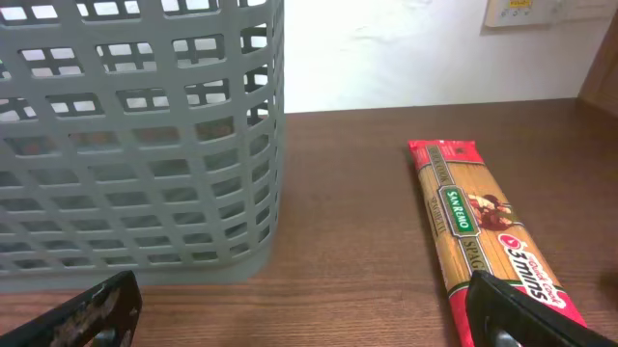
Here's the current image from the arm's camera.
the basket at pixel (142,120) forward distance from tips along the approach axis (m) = 0.097
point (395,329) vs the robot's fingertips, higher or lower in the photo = lower
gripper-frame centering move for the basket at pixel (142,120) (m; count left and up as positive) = +0.091, +0.025
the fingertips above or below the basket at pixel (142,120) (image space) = below
